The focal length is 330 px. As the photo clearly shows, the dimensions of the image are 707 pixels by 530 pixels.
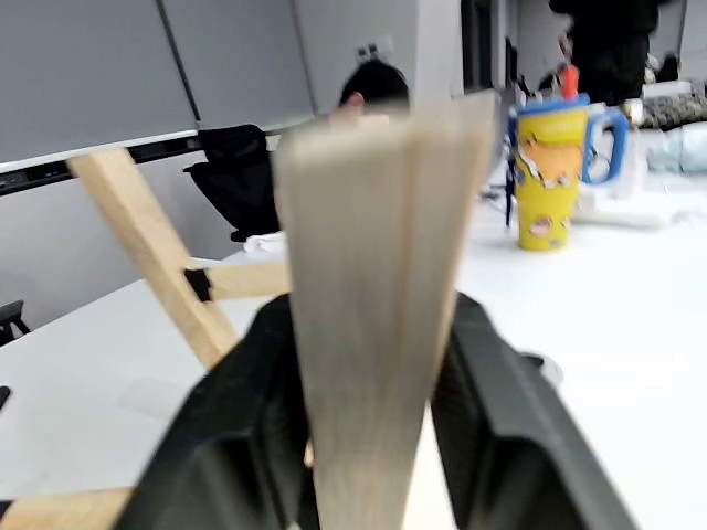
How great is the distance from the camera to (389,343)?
60 millimetres

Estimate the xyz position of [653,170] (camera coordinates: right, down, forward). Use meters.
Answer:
(0.669, -0.248, 0.760)

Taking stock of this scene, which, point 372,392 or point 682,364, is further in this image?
point 682,364

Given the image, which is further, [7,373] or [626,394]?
[7,373]

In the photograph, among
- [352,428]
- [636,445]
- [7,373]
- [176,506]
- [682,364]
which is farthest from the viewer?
[7,373]

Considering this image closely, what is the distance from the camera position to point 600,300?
37.3 centimetres

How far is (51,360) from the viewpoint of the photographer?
46.3 cm

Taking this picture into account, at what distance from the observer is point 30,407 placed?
14.74 inches

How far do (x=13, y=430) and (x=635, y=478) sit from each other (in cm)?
55.4

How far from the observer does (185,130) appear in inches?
69.16

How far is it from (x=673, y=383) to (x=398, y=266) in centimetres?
32.4

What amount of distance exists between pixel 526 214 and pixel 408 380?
1.634 feet

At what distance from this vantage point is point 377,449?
0.07 metres

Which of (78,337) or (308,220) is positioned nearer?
(308,220)

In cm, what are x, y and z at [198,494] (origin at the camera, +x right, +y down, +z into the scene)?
(-2.4, 3.1, 4.9)

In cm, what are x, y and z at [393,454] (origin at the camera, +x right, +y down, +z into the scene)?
(0.7, 3.8, 7.3)

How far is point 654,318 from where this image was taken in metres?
0.33

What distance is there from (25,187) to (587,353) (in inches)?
69.17

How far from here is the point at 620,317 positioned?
1.122 ft

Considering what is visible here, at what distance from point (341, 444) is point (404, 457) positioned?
0.01 meters

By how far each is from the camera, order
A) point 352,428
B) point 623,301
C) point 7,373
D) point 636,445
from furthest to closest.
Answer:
point 7,373
point 623,301
point 636,445
point 352,428

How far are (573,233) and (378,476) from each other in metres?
0.59

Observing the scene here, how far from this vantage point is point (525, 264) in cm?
47.7
